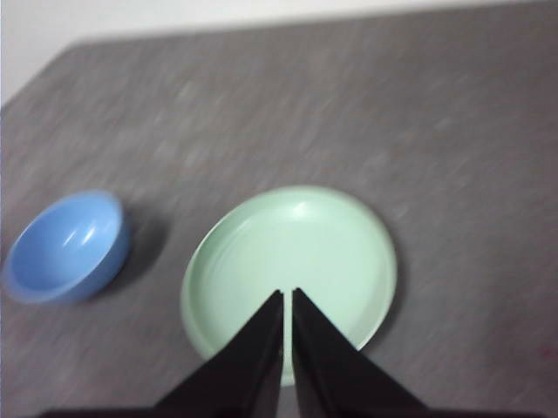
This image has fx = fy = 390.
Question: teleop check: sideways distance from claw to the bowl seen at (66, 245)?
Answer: Looks like 10.4 inches left.

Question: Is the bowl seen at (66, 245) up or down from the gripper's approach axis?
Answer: Move down.

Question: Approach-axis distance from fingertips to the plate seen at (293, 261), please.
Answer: Something like 9.7 inches.

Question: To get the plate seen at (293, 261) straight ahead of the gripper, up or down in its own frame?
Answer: Shift down.

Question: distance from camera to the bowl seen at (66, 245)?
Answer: Roughly 18.7 inches from the viewpoint.

